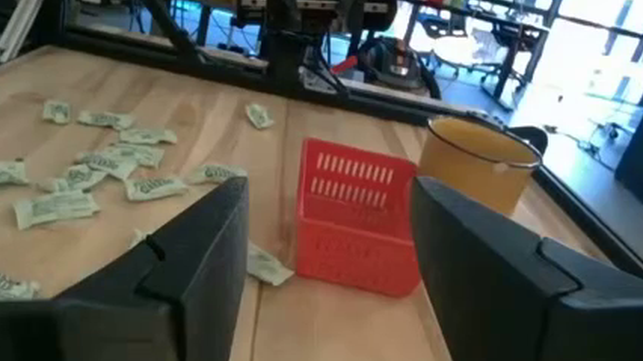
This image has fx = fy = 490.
- hand-frame displacement to the red basket @ <355, 248>: 3 cm to the right, then 15 cm down, then 20 cm forward
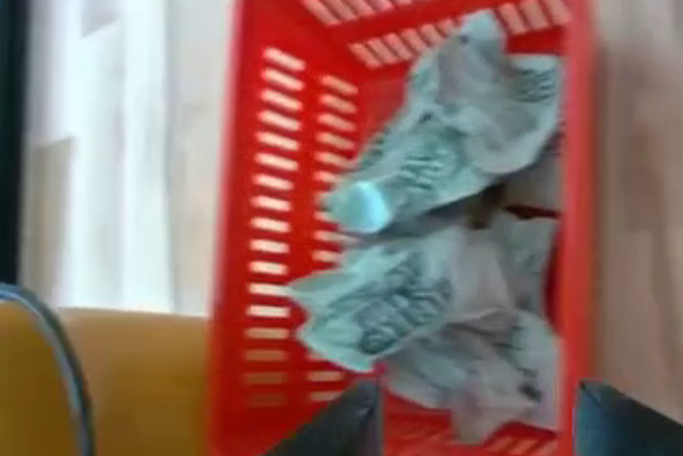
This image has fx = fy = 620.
- hand-frame displacement to the red basket @ <345, 8>: 4 cm to the left, then 7 cm up, then 12 cm forward
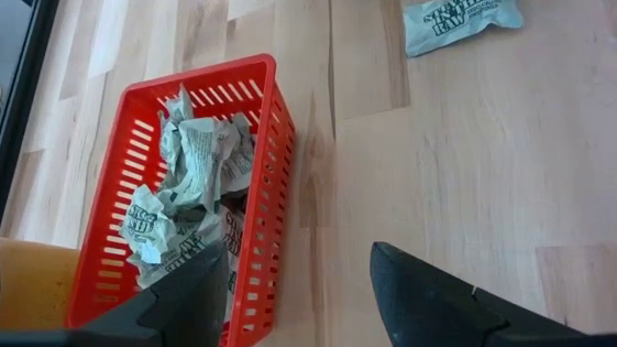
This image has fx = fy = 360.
- hand-frame displacement to the red basket @ <232, 87>: 3 cm to the left, then 4 cm up, then 11 cm forward
